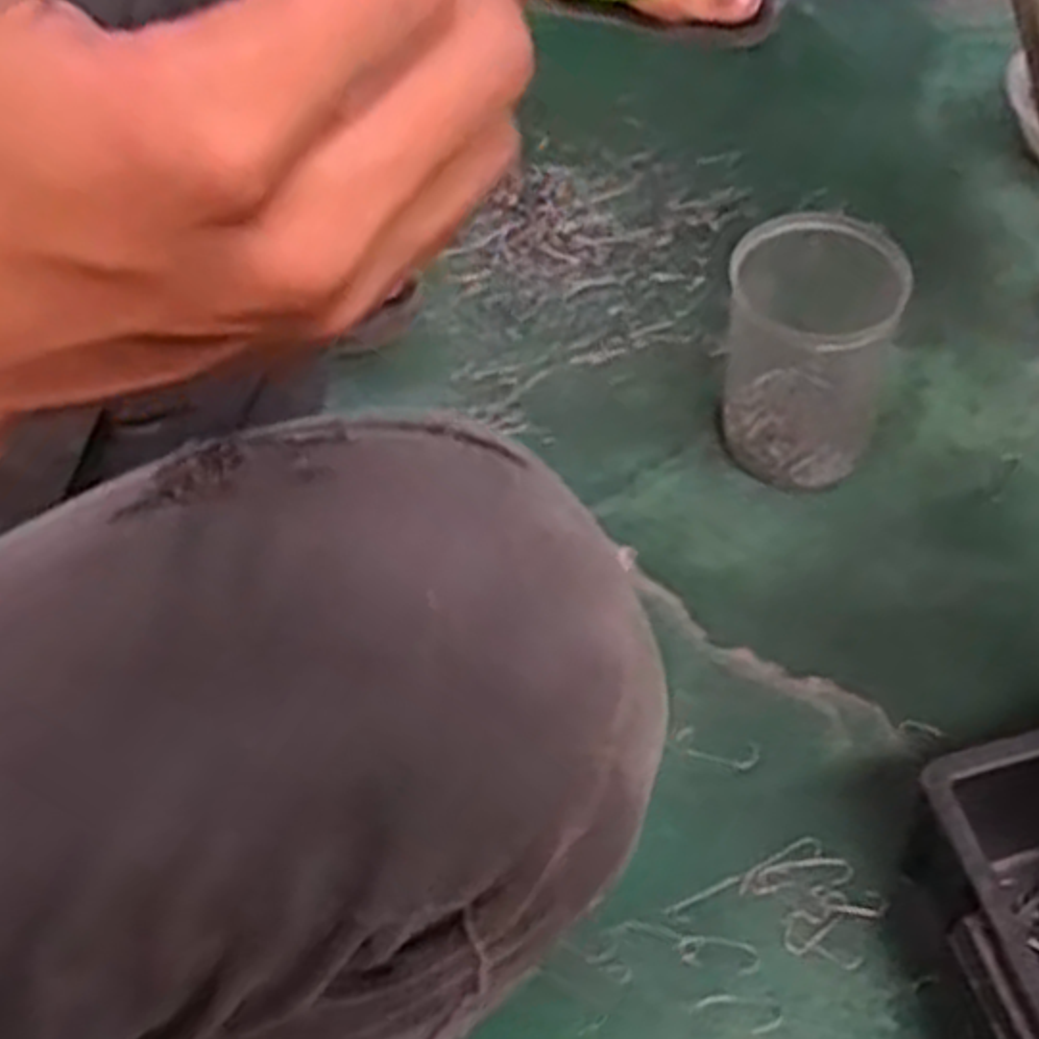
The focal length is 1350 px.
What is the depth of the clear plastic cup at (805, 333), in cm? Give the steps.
Opposite edges: (839, 214), (765, 484)
Physical size ≈ 17.4 cm
Apparent size = √((839 − 765)² + (484 − 214)²) = 280 px
Depth = focal length × physical size ÷ apparent size = 1350 × 17.4 ÷ 280 = 83.9 cm
